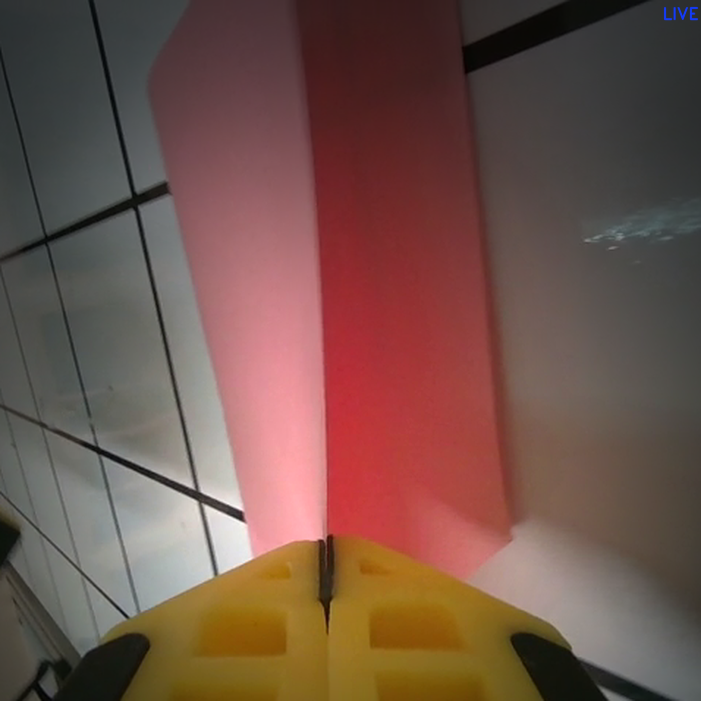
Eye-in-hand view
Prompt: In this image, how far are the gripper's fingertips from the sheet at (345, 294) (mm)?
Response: 50 mm in a straight line.

